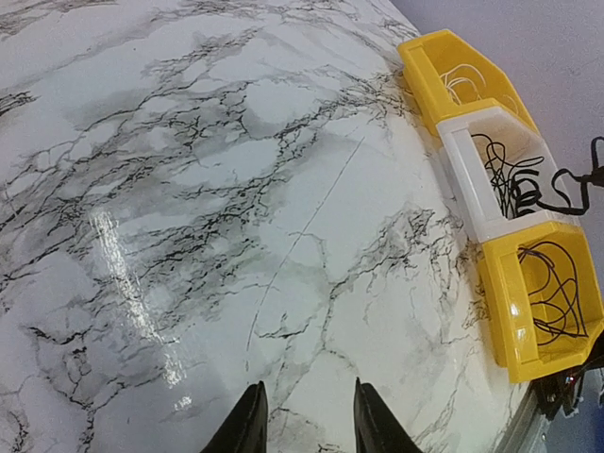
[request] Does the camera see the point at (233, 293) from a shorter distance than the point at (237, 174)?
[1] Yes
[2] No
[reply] 1
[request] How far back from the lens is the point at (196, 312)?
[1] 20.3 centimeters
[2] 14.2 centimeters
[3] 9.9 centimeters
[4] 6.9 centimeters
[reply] 2
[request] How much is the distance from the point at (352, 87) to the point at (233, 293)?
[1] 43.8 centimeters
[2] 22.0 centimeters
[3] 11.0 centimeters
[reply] 2
